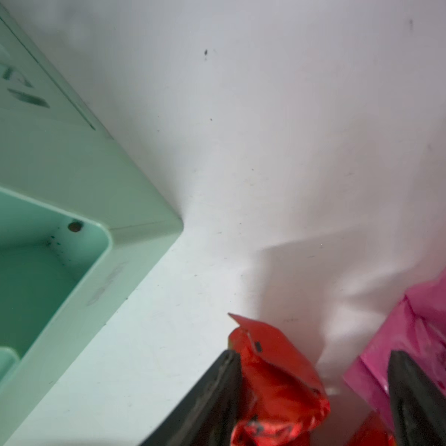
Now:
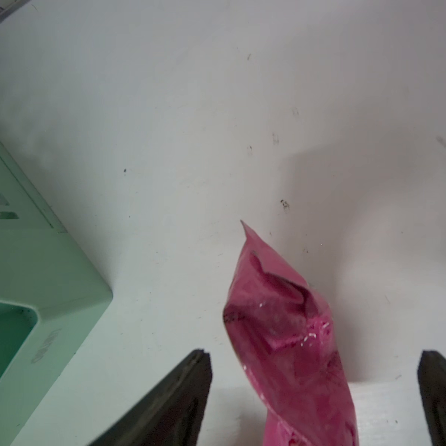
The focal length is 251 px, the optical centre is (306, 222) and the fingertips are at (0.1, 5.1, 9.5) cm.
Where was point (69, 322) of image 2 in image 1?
[136, 254]
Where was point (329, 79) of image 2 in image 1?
out of view
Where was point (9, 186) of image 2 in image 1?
[26, 63]
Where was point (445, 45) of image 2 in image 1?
out of view
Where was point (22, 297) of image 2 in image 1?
[89, 209]
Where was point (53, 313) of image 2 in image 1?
[124, 238]
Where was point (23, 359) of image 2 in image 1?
[80, 300]
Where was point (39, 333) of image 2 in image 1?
[105, 265]
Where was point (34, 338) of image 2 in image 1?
[98, 272]
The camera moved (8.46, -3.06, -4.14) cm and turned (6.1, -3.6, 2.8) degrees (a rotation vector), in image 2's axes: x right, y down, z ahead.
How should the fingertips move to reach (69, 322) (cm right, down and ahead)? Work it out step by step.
Same point in image 1: (136, 254)
Lens distortion: small
Corrected for the turn = (136, 254) rotated by (-6.1, 3.6, -2.8) degrees = (157, 288)
Parallax in x = 157 - 69 = 88 px
Pixels from centre = 157 - 306 = -149 px
Depth = (focal length * move right - pixels from centre * move ahead) / parallax = (251 * 8.46 - (-149) * (-4.14)) / 88 = (2123.46 - 616.86) / 88 = 1506.6 / 88 = 17.1 cm
Right of the camera ≈ -16.3 cm
Down from the camera ≈ 6.4 cm
Offset = (right, down, depth) - fingertips = (-16.3, 6.4, 17.1) - (0.1, 5.1, 9.5) = (-16.4, 1.3, 7.6) cm
Between the fingers? no
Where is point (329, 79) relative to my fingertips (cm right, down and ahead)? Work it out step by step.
Same point in image 1: out of view, so can't triangulate
Depth ≈ 14.7 cm
Right of the camera ≈ 1.3 cm
Down from the camera ≈ -7.9 cm
Offset = (right, down, depth) - fingertips = (1.3, -7.9, 14.7) - (0.1, 5.1, 9.5) = (1.2, -13.0, 5.2) cm
Between the fingers? no
